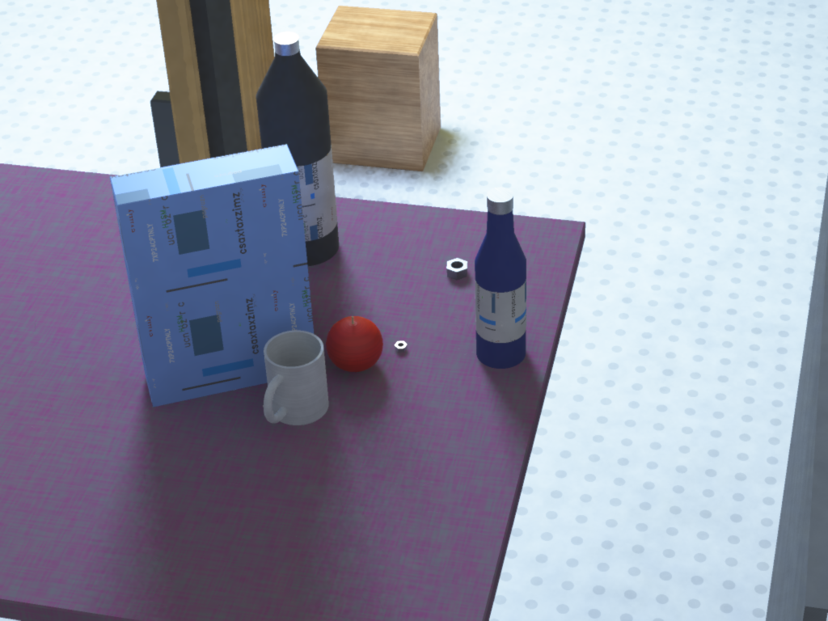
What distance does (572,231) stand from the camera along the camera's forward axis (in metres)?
2.218

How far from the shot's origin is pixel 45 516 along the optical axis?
1.836 metres

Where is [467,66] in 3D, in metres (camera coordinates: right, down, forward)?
(0.133, -0.602, 4.141)

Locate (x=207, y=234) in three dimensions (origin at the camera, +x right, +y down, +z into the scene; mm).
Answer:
(-228, -84, 1847)

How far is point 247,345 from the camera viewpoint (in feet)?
6.417

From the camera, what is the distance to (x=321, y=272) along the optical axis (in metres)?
2.167

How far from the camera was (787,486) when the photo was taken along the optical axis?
2291 millimetres

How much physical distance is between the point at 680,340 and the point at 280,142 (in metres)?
1.420

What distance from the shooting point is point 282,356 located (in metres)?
1.952

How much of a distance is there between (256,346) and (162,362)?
0.362ft

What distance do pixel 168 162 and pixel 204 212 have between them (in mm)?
1951

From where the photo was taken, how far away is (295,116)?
203.8 centimetres

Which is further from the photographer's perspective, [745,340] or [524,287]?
[745,340]

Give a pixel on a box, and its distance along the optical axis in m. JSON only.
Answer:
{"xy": [213, 268], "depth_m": 1.877}

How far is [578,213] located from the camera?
3.632 metres

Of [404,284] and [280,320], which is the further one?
[404,284]

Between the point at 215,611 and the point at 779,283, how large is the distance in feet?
6.474

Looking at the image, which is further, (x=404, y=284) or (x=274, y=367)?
(x=404, y=284)
